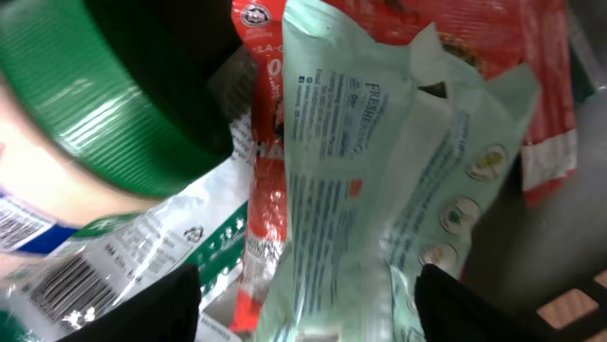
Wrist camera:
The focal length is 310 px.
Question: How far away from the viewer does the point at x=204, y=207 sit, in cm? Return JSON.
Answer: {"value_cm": 13.5}

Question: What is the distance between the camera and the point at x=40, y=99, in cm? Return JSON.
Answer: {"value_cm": 6.6}

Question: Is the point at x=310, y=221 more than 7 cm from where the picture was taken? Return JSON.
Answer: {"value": true}

